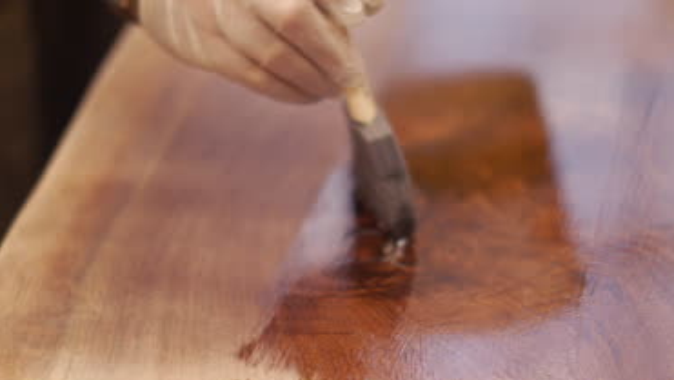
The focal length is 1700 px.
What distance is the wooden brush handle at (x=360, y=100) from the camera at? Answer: about 104.5 cm
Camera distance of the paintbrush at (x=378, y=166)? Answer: about 104.4 cm
